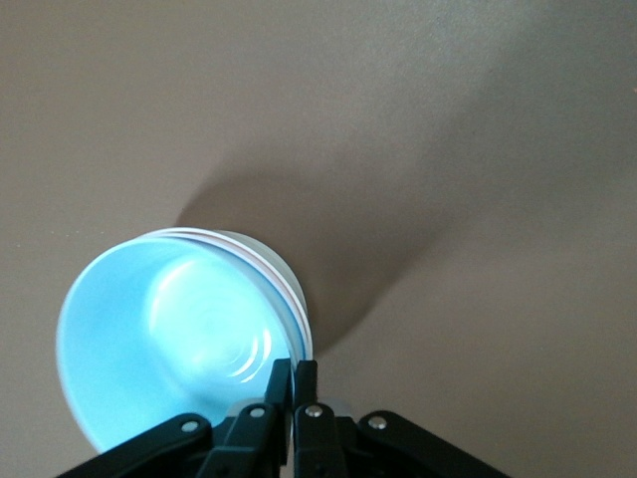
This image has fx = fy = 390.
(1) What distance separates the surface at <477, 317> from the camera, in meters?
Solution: 0.206
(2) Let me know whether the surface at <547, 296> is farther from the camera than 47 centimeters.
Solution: No.
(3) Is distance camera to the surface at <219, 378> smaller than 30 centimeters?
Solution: Yes.
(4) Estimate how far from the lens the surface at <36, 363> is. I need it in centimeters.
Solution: 24.9
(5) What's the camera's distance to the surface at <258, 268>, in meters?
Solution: 0.169
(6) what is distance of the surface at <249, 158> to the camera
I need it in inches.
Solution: 8.1
